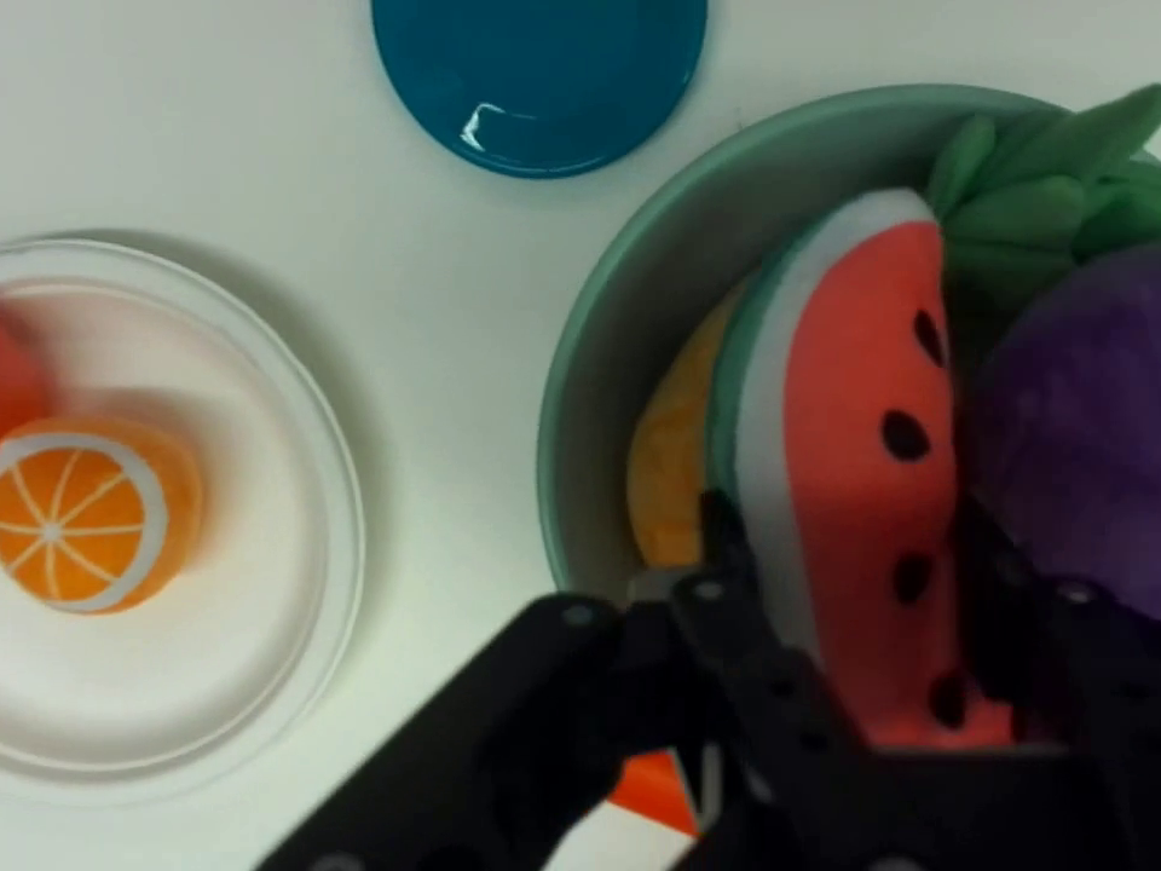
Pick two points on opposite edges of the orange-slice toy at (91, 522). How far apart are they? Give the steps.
True span ≈ 5.5 cm
Endpoints: (91, 417), (91, 612)
Span in the image = 612 − 417 = 195 px
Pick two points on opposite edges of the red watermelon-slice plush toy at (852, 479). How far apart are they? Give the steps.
True span ≈ 3.9 cm
Endpoints: (731, 496), (956, 465)
Span in the image = √((956 − 731)² + (496 − 465)²) = 227 px
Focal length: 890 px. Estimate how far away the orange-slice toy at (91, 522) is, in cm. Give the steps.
Depth = focal length × true span / span in the image = 890 × 5.5 / 195 = 25.1 cm
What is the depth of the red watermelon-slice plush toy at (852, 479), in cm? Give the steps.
Depth = focal length × true span / span in the image = 890 × 3.9 / 227 = 15.3 cm
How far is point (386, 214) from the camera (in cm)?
27.5
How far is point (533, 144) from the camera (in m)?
0.267
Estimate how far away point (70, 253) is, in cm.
27.7
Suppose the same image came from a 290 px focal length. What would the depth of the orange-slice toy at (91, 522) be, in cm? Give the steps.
Depth = focal length × true span / span in the image = 290 × 5.5 / 195 = 8.2 cm
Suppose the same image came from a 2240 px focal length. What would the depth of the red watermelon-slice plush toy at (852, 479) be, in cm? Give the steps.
Depth = focal length × true span / span in the image = 2240 × 3.9 / 227 = 38.5 cm
